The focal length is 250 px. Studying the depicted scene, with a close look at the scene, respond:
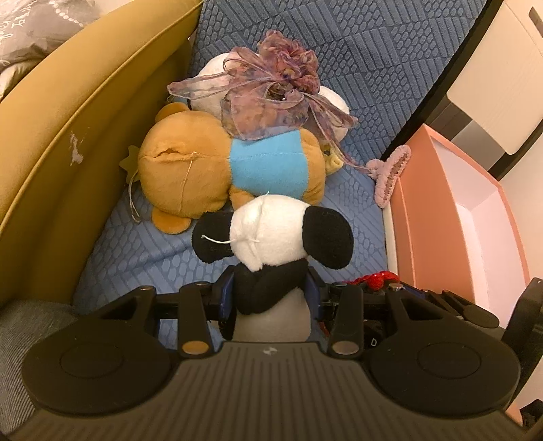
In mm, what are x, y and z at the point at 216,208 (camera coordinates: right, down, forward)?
(-61, -10, 267)

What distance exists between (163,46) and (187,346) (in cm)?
30.4

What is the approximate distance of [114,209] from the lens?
254mm

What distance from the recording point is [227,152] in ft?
0.80

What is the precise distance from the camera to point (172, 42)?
9.43 inches

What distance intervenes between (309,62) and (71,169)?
27.6 cm

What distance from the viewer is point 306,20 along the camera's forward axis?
25.7cm

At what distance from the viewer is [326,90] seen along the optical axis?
30.6cm

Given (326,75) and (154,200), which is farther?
(326,75)

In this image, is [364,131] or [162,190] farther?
[364,131]

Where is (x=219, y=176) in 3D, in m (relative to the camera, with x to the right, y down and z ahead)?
(-0.053, -0.041, 0.243)

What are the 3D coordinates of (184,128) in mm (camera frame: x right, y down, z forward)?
(-86, -87, 225)

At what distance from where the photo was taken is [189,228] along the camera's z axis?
0.890 ft

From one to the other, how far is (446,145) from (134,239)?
510 mm

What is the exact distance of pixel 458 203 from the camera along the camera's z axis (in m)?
0.49

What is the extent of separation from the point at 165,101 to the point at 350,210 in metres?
0.32

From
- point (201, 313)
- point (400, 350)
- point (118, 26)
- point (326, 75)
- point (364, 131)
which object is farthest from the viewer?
point (364, 131)

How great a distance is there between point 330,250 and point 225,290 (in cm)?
5.8

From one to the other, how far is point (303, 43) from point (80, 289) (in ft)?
1.35

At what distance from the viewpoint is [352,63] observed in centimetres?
30.2

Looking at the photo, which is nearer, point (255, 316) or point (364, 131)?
point (255, 316)

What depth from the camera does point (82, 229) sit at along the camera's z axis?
20.2 centimetres

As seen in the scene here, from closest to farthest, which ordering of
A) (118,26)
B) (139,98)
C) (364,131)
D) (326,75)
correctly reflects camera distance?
(118,26), (139,98), (326,75), (364,131)
